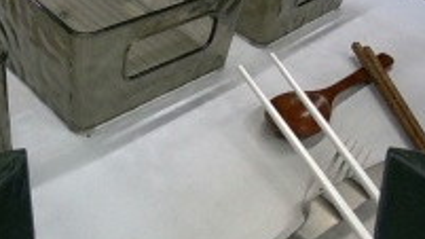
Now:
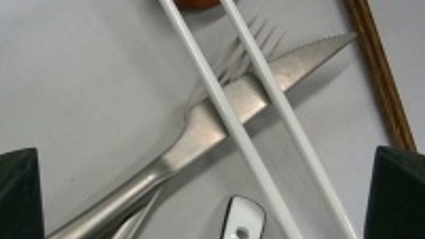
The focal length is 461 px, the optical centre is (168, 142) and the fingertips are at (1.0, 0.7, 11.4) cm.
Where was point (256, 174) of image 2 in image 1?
out of view
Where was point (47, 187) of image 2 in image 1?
out of view
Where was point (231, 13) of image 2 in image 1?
[330, 135]
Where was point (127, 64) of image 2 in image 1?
[255, 174]
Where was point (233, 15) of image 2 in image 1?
[332, 136]
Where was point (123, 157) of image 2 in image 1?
[263, 237]
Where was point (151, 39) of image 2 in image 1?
[268, 158]
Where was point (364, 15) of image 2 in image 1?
out of view
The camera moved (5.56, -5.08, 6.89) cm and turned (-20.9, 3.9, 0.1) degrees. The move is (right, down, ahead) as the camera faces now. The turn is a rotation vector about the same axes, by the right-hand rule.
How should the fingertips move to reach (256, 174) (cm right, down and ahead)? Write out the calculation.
Match in image 1: out of view, so can't triangulate
Depth by eye ≈ 20.6 cm
Right of the camera = (x − centre x) × depth / focal length = (256 − 168) × 20.6 / 461 = 3.9 cm
Down from the camera = (y − centre y) × depth / focal length = (174 − 142) × 20.6 / 461 = 1.4 cm
Offset = (right, down, depth) − fingertips = (3.9, 1.4, 20.6) − (1.0, 0.7, 11.4) = (2.9, 0.7, 9.2) cm
Would the fingertips close on that exact spot? no
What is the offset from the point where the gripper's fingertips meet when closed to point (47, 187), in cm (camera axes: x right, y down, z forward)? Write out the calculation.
Match in image 1: out of view, so can't triangulate
Depth by eye ≈ 19.1 cm
Right of the camera = (x − centre x) × depth / focal length = (47 − 168) × 19.1 / 461 = -5.0 cm
Down from the camera = (y − centre y) × depth / focal length = (187 − 142) × 19.1 / 461 = 1.9 cm
Offset = (right, down, depth) − fingertips = (-5.0, 1.9, 19.1) − (1.0, 0.7, 11.4) = (-6.0, 1.2, 7.7) cm
Would the fingertips close on that exact spot? no
